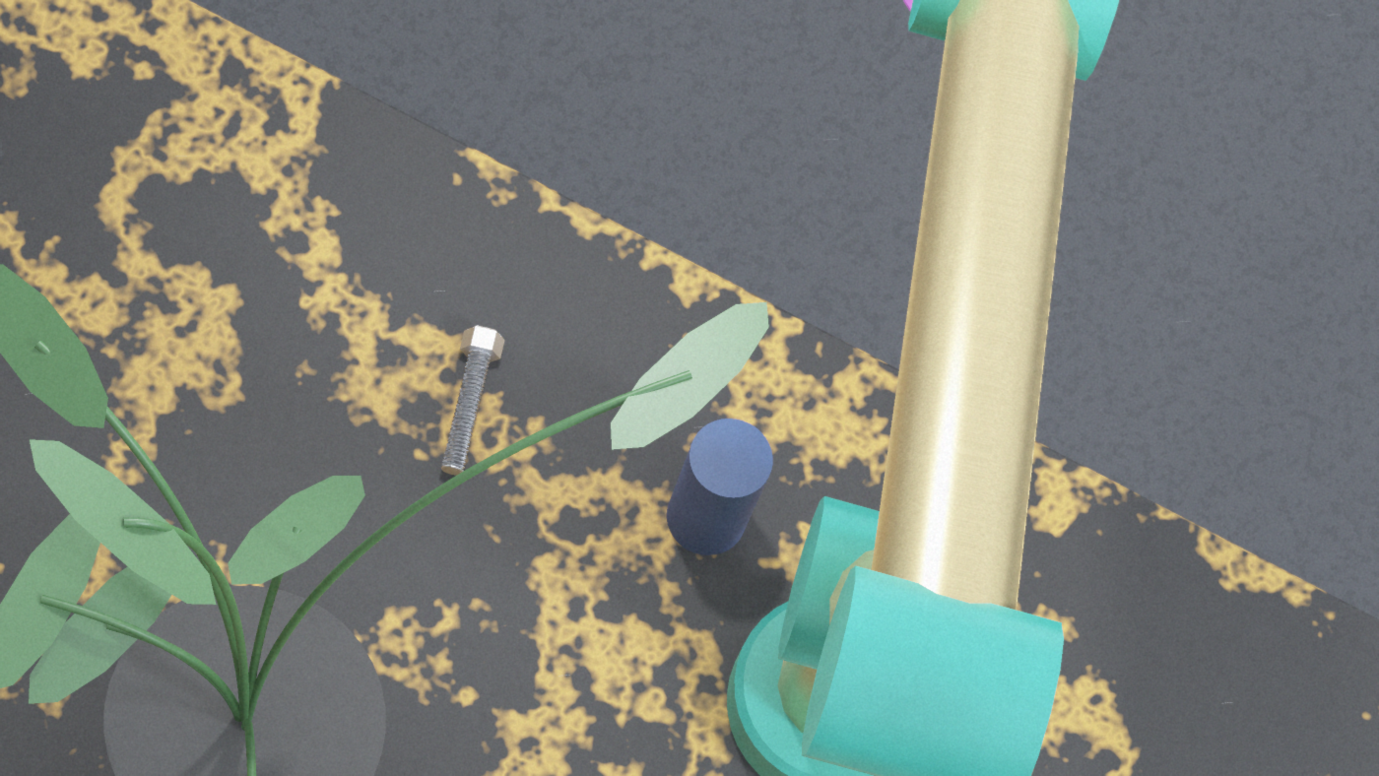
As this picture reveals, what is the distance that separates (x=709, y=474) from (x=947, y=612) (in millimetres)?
386

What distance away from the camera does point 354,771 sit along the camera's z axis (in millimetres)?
1701

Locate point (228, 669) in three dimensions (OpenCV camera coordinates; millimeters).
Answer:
(-215, 131, 1710)

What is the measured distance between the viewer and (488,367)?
1.91 m

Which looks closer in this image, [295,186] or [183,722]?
[183,722]

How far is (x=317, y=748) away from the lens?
1.70m

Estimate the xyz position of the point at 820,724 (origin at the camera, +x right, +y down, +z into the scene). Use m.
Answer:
(0.051, 0.130, 1.424)

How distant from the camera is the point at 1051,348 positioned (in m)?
2.86

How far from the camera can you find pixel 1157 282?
288.9cm

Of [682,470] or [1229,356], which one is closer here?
[682,470]

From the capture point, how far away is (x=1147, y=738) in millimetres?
1883

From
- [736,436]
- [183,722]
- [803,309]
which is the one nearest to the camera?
[183,722]

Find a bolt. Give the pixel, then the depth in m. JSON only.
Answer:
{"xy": [479, 358], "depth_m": 1.894}

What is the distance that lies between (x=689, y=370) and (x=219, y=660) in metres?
0.34

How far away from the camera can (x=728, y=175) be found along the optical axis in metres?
2.87

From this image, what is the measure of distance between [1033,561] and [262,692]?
431mm

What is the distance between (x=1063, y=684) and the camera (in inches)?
74.30

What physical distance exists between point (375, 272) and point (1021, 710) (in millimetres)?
608
